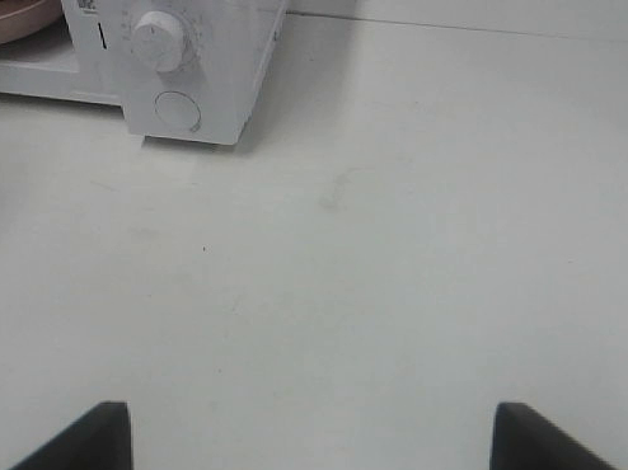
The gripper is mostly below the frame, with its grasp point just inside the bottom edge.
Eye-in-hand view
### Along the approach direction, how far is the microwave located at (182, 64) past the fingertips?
15.4 in

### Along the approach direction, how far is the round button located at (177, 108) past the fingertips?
16.3 in

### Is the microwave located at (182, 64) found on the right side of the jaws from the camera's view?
no

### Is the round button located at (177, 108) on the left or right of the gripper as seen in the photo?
left

